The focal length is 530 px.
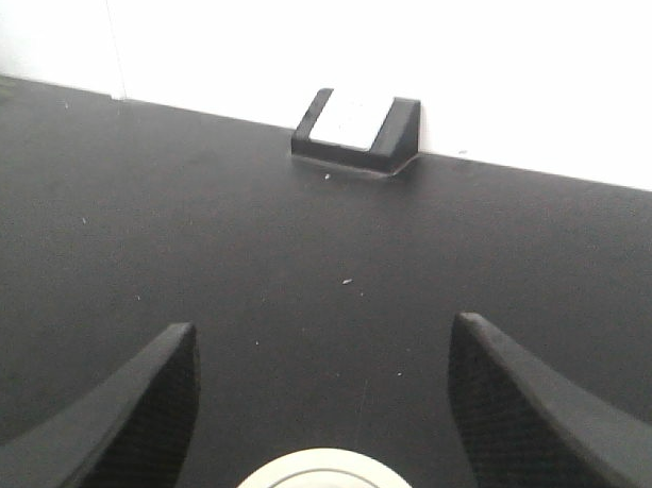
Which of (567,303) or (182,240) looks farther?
(182,240)

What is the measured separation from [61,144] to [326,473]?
0.722 metres

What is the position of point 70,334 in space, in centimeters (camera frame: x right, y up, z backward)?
(-19.5, -6.9, -40.6)

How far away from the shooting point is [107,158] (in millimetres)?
711

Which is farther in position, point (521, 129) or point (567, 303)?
point (521, 129)

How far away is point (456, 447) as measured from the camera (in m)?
0.315

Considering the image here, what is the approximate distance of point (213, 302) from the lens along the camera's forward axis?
1.427 feet

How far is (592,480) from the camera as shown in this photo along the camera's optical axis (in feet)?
0.221

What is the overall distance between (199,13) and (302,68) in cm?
19.4

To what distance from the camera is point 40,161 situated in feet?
2.332

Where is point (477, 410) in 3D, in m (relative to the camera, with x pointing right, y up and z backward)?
(0.030, -0.033, -0.107)

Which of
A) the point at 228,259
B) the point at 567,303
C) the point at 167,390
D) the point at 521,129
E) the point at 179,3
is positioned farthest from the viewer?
the point at 179,3

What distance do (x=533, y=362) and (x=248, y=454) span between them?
9.84 inches

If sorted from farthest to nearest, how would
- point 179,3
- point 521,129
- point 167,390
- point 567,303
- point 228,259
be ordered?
point 179,3
point 521,129
point 228,259
point 567,303
point 167,390

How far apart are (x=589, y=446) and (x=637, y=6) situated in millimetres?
577

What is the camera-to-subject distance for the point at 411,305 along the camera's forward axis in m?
0.425

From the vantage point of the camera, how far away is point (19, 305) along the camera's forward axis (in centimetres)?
43.9

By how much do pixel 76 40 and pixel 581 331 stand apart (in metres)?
0.971

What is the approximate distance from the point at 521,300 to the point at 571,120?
27.4 centimetres

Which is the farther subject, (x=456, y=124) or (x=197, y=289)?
(x=456, y=124)

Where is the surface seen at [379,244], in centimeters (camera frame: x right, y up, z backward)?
(5.1, 0.0, -50.5)

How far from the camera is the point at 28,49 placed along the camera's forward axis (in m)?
1.051

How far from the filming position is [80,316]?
16.71 inches
